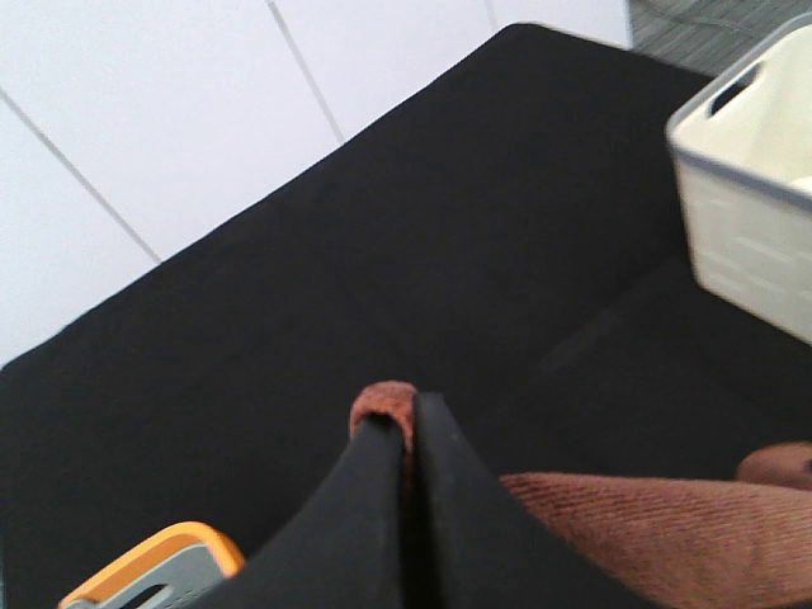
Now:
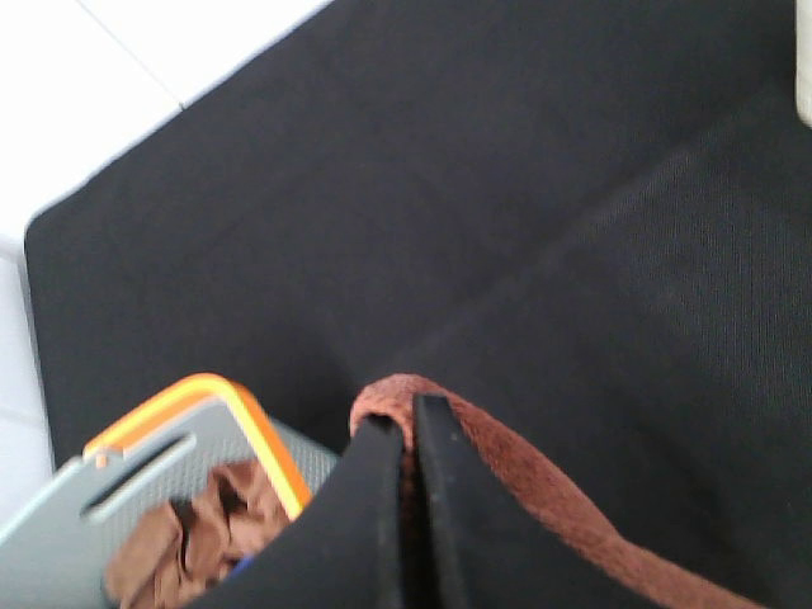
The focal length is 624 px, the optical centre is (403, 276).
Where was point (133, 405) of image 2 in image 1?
[93, 561]
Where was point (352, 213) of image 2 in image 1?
[320, 364]
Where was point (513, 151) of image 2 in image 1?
[465, 309]
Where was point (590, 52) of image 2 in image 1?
[526, 228]
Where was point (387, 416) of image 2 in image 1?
on the gripper
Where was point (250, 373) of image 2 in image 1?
[217, 524]
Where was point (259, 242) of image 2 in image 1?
[230, 392]
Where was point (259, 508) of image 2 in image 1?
out of view
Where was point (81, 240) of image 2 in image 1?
[48, 392]
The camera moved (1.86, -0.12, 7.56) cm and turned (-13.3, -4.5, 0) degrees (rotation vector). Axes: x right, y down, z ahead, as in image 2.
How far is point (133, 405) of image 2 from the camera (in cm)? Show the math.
Same point in image 1: (93, 561)
Lens distortion: small
Corrected for the turn = (93, 561) rotated by (13.3, 4.5, 0) degrees = (171, 394)
Shift in x = 171 - 133 = 38 px
Pixels from centre = 171 - 403 = -232 px
Depth = (focal length * move right - pixels from centre * move ahead) / shift = (624 * 1.86 - (-232) * 7.56) / 38 = (1160.64 - (-1753.92)) / 38 = 2914.56 / 38 = 76.7 cm
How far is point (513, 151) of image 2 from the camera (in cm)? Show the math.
Same point in image 1: (465, 309)
Lens distortion: small
Corrected for the turn = (465, 309) rotated by (13.3, 4.5, 0) degrees = (517, 162)
Shift in y = 162 - 151 = 11 px
Pixels from centre = 162 - 276 = -114 px
Depth = (focal length * move down - pixels from centre * move ahead) / shift = (624 * (-0.12) - (-114) * 7.56) / 11 = (-74.88 - (-861.84)) / 11 = 786.96 / 11 = 71.5 cm
